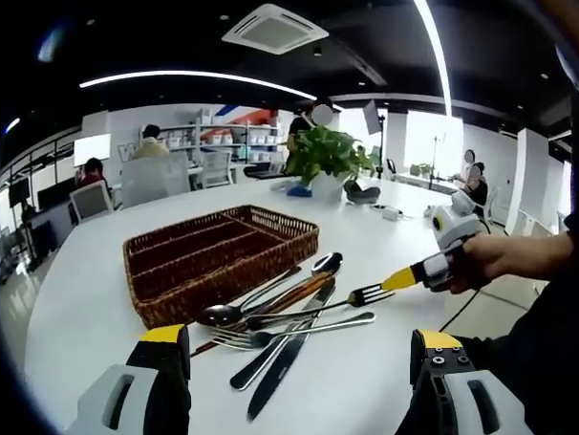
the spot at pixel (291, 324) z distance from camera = 22 cm
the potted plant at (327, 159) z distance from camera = 71 cm
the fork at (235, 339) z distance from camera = 19 cm
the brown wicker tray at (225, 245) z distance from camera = 33 cm
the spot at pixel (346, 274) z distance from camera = 32 cm
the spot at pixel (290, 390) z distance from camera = 13 cm
